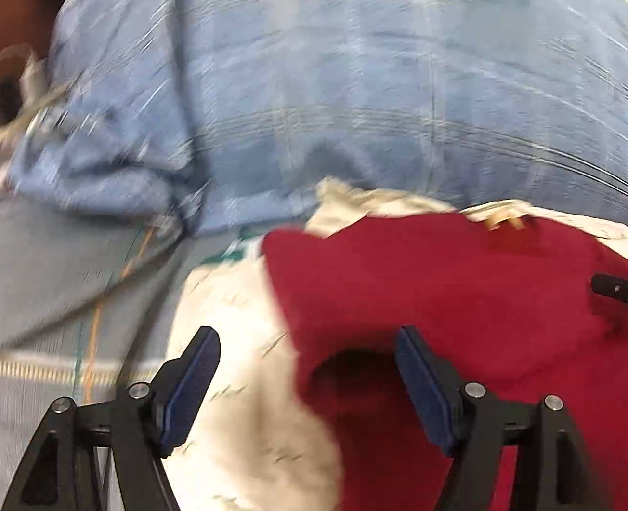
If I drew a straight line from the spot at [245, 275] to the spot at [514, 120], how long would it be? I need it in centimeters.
34.0cm
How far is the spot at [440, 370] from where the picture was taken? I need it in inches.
3.1in
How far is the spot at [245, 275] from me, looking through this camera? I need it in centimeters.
27.0cm
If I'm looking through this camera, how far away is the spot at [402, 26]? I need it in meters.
0.222m
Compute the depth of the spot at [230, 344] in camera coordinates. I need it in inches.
8.3in
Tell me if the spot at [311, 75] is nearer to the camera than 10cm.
no
